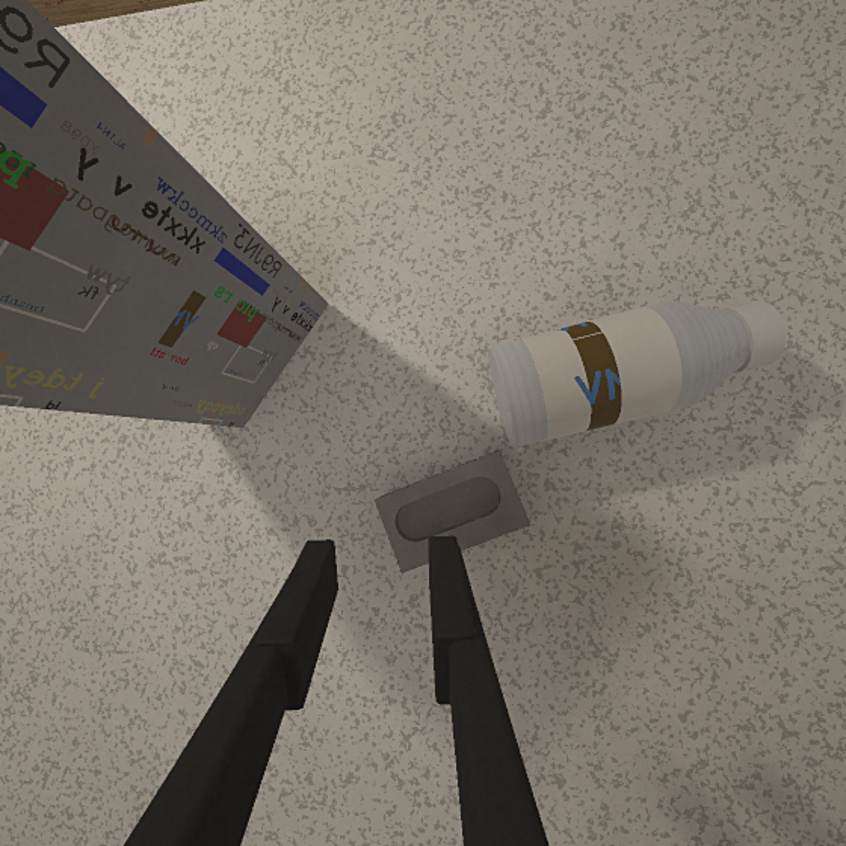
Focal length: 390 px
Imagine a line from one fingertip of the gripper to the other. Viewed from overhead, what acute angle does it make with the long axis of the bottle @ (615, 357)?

around 12 degrees

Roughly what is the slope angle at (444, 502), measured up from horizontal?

around 0 degrees

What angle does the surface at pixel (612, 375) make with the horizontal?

around 11 degrees

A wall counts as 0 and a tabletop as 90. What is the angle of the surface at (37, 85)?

around 0 degrees

